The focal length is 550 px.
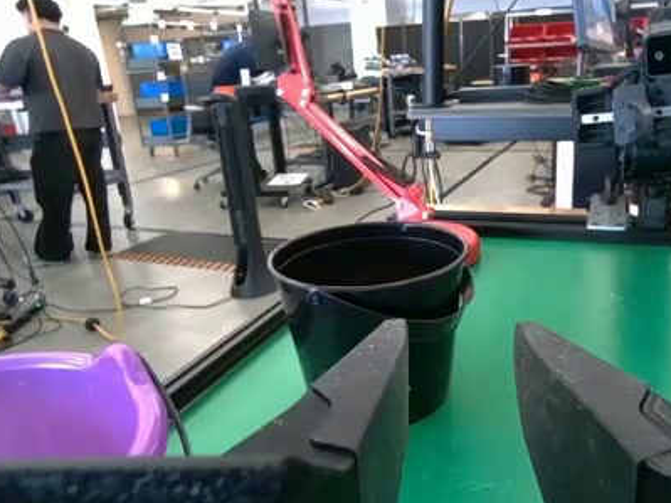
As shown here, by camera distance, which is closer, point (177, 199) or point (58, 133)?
point (58, 133)

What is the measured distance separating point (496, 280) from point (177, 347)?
206.3 centimetres

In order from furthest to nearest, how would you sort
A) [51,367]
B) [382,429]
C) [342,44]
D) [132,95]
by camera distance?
[132,95]
[342,44]
[51,367]
[382,429]

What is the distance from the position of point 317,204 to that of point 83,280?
1.80 metres

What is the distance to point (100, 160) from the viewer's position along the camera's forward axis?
358.1 centimetres

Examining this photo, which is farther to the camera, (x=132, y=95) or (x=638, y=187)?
(x=132, y=95)

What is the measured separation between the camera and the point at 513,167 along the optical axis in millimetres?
4792

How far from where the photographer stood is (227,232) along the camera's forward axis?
13.192ft

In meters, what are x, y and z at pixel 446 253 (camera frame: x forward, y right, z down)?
(0.422, 0.088, 0.001)

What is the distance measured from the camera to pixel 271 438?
0.210 ft

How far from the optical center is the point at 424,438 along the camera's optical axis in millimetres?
369

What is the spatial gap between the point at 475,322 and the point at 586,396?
0.47 metres

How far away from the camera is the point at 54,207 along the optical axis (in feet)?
11.75

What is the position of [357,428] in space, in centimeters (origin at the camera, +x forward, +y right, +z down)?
(6.4, 0.3, 2.1)

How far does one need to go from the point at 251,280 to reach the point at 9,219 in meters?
2.02

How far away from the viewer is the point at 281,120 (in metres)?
5.27

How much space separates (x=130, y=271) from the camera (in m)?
3.48

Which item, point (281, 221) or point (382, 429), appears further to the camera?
point (281, 221)

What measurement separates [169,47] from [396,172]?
16.828ft

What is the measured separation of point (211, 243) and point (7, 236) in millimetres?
1393

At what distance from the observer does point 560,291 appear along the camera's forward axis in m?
0.56

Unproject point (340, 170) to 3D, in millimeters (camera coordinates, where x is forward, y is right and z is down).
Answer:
(4684, 58, -686)

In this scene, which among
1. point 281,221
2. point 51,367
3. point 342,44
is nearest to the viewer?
point 51,367
